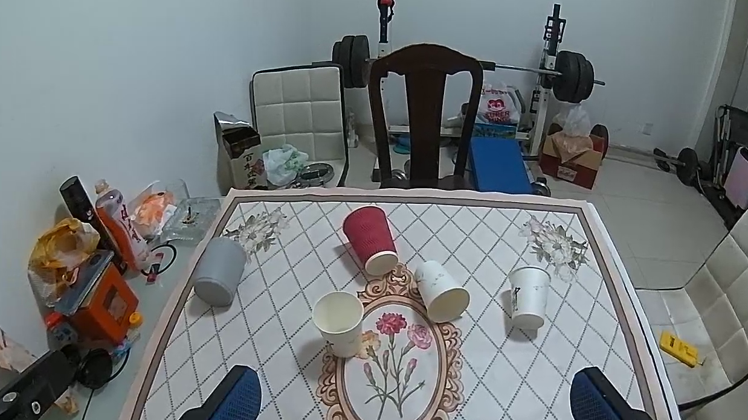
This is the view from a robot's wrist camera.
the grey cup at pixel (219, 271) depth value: 57.9 centimetres.
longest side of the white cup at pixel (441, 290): 10.5 centimetres.
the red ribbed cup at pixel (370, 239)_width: 7.8 centimetres.
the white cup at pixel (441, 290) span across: 6.1 centimetres.
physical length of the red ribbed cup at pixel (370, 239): 13.2 centimetres.
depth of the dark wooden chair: 132.5 centimetres.
